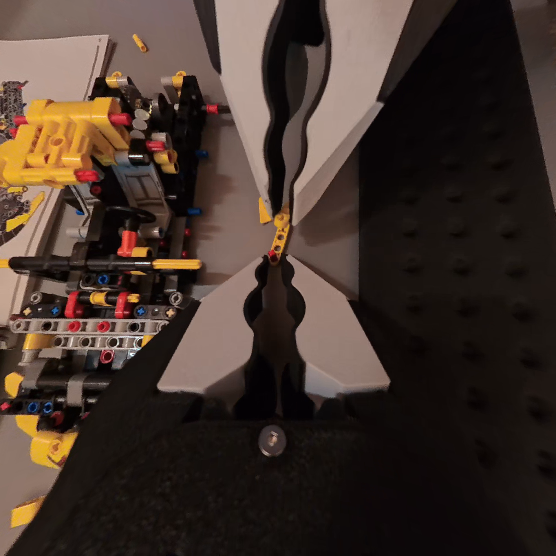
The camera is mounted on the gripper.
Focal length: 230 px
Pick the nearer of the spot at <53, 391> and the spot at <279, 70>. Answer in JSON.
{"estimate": "spot at <279, 70>"}
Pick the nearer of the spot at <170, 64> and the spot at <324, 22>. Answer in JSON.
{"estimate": "spot at <324, 22>"}
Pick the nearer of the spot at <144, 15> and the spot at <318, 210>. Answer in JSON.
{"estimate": "spot at <318, 210>"}
